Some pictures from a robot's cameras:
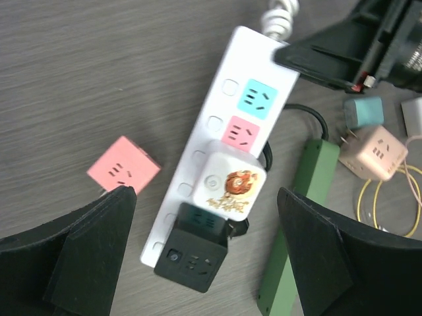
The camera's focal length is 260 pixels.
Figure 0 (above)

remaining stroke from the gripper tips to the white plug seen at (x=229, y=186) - 4.5 cm
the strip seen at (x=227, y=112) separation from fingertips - 13.8 cm
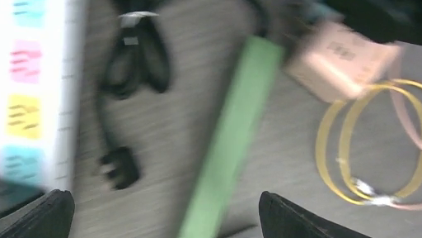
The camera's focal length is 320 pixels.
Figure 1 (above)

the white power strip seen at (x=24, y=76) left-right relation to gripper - left
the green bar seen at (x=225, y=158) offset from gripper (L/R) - 4.8 cm to the right
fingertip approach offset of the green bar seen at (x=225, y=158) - 9.1 cm
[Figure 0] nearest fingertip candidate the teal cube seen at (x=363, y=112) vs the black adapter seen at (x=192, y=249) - the black adapter
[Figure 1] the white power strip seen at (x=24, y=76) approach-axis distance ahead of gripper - 12.5 cm
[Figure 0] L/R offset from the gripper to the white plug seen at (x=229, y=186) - 1.9 cm to the right
